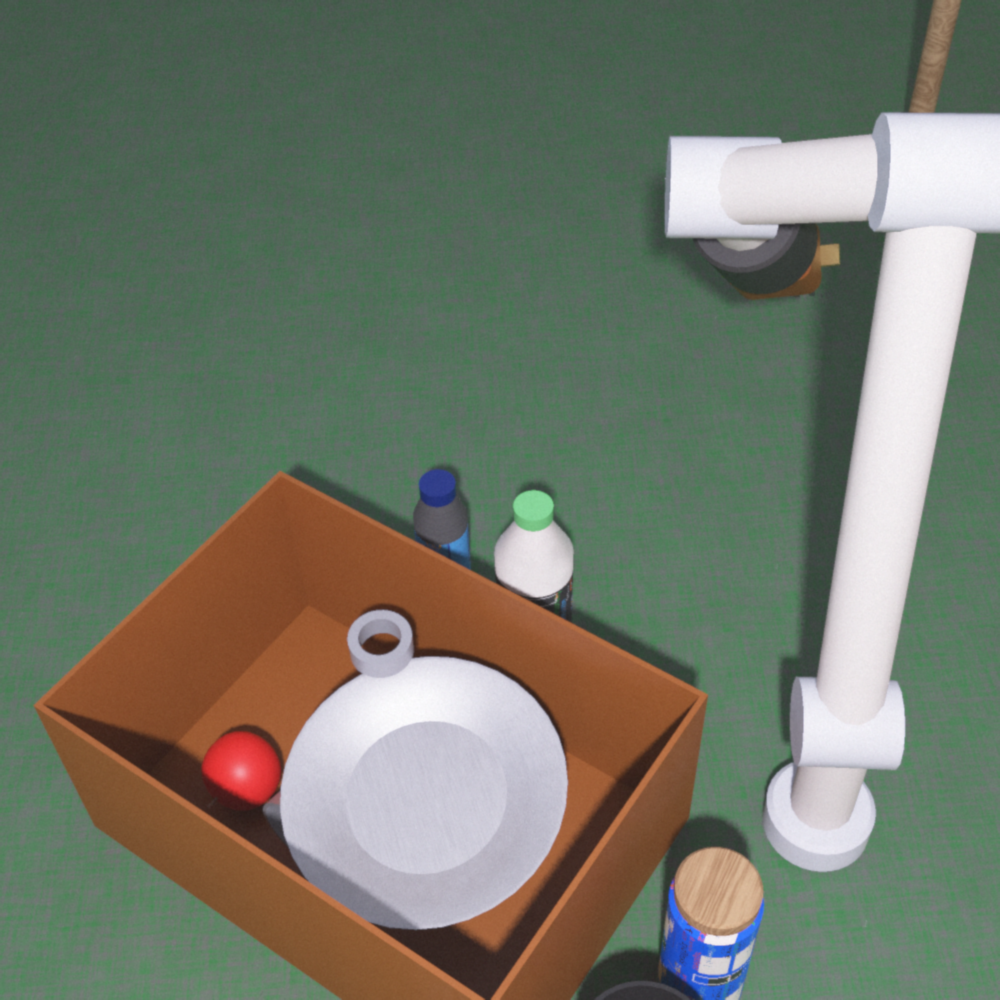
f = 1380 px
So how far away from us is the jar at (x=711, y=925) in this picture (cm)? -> Depth: 85.2 cm.
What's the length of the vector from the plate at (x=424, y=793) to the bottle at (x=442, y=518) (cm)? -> roughly 24.5 cm
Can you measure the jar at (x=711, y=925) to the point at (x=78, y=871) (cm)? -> Straight line: 49.1 cm.
